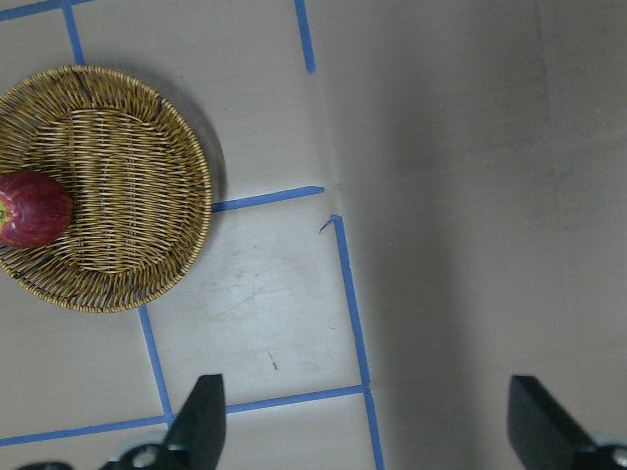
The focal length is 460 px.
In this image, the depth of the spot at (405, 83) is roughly 49 centimeters.
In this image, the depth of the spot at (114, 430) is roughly 56 centimeters.
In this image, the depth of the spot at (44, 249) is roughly 52 centimeters.
